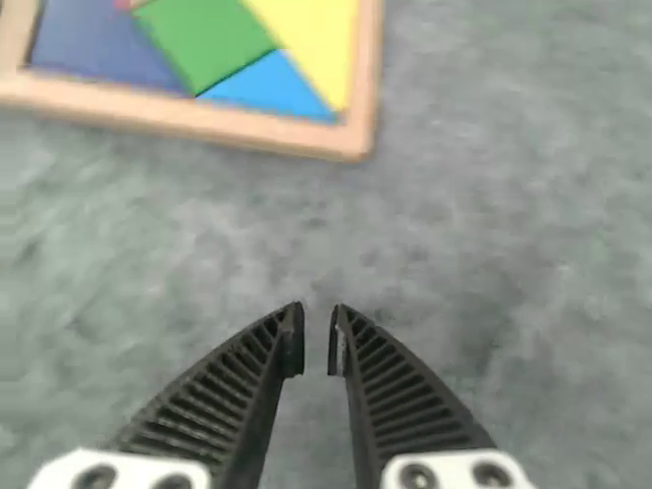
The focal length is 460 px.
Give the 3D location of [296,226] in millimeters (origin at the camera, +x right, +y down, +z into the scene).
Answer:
(-8, -4, 153)

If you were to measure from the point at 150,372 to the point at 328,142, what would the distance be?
9.0cm

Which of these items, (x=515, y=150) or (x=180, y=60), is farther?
(x=515, y=150)

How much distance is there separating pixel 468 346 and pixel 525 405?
0.027 m

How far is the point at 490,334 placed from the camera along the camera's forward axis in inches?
6.26

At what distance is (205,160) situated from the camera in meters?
0.153

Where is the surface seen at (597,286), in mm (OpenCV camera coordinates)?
(102, 17, 171)

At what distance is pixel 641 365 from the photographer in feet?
0.549

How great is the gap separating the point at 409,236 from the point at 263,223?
51 mm

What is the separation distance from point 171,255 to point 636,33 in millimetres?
218

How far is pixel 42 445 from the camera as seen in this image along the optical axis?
127 mm

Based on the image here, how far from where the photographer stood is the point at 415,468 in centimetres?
7.4

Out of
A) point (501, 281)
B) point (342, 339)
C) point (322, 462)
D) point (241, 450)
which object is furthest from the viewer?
point (501, 281)

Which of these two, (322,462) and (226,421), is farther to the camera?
(322,462)

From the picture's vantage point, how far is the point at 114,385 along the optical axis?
0.134 meters

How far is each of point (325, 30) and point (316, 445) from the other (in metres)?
0.137

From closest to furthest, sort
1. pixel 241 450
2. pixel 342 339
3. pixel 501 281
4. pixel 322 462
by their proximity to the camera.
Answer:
pixel 241 450, pixel 342 339, pixel 322 462, pixel 501 281

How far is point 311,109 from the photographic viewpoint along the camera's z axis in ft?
0.509

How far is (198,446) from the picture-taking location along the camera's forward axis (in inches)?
3.19

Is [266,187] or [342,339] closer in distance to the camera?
[342,339]

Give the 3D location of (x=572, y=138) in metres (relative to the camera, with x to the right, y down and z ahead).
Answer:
(0.099, -0.040, 0.183)

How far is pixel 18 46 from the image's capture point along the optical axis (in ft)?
0.481
